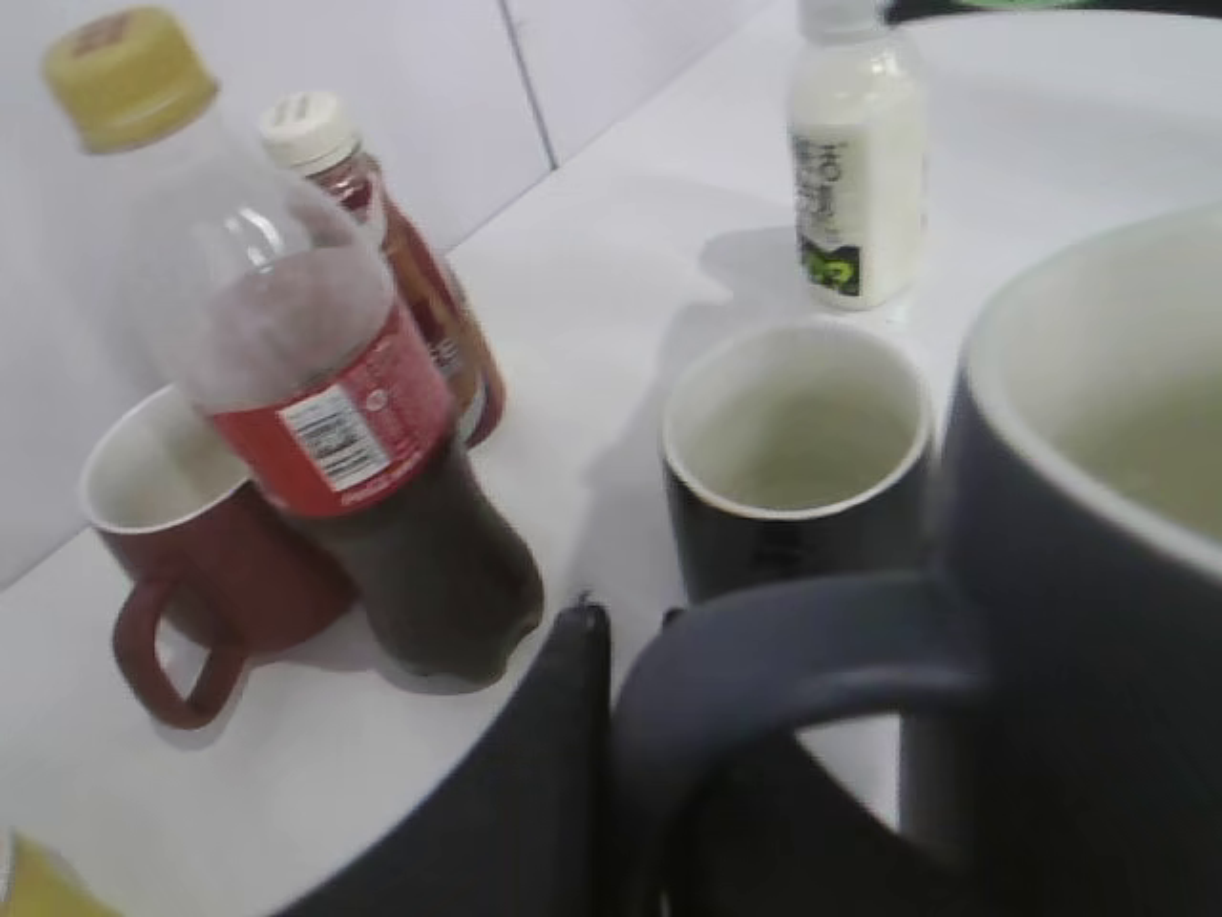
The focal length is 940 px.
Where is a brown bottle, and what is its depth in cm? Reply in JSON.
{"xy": [312, 138], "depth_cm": 32.8}
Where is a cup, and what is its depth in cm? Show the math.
Location: (172, 501)
Opposite edges: (90, 454), (256, 654)
Size in the image = √((256 - 90)² + (654 - 454)²) = 260 px
True size ≈ 9.5 cm
Depth = focal length × true size / size in the image = 940 × 9.5 / 260 = 34.3 cm
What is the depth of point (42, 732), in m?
0.373
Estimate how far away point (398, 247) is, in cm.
37.1
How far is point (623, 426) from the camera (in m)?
0.414
